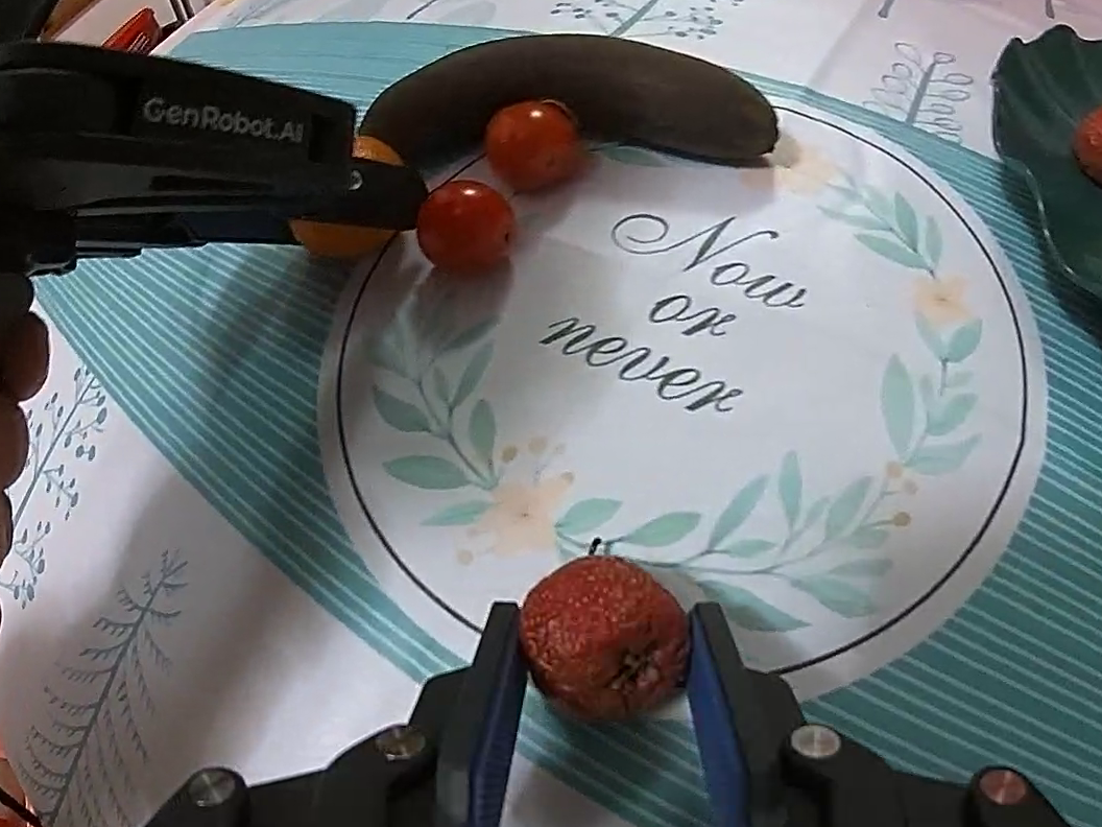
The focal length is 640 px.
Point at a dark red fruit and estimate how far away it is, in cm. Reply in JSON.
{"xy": [604, 638], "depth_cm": 10.6}
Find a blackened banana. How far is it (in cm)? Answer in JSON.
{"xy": [628, 91], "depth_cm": 17.1}
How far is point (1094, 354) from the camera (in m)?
0.141
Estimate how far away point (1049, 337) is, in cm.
14.5
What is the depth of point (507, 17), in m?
0.249
